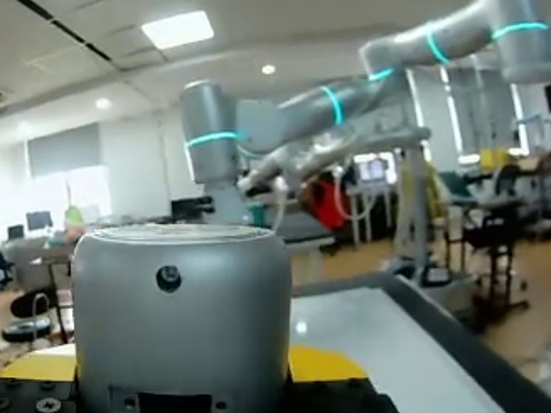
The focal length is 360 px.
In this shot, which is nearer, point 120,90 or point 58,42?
point 58,42

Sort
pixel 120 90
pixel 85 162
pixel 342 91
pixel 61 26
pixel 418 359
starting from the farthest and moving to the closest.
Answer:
pixel 85 162 → pixel 120 90 → pixel 61 26 → pixel 342 91 → pixel 418 359

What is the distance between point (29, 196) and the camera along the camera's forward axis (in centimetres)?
454.2

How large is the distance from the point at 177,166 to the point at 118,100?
4.077 feet

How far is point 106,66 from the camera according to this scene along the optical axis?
3525 millimetres

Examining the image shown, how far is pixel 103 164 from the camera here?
467.9cm

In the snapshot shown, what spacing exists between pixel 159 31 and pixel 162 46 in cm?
36.4

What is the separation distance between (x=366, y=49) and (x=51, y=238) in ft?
7.344

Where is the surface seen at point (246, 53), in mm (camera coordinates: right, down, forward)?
(-268, -1752, 3828)

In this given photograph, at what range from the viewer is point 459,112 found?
4.867 m

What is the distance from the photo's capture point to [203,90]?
63.0cm

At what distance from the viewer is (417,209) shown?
2304 mm

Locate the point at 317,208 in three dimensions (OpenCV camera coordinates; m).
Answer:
(0.518, 0.022, 4.355)

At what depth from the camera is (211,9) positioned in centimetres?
284.1

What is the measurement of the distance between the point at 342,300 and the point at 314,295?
8.2 centimetres

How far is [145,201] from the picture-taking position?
15.647ft

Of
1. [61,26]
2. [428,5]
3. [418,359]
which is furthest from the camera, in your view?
[428,5]

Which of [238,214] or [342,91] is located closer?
[238,214]

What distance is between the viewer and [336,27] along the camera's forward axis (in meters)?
3.681

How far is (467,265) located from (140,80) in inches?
159.50

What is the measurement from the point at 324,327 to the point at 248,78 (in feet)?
14.808

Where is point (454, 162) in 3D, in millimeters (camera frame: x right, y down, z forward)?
(2772, -621, 4956)
